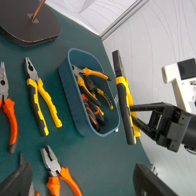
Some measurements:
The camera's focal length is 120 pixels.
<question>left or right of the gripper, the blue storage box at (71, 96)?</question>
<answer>I'm going with left.</answer>
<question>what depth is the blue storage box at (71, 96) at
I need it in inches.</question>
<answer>About 12.6 inches from the camera.</answer>
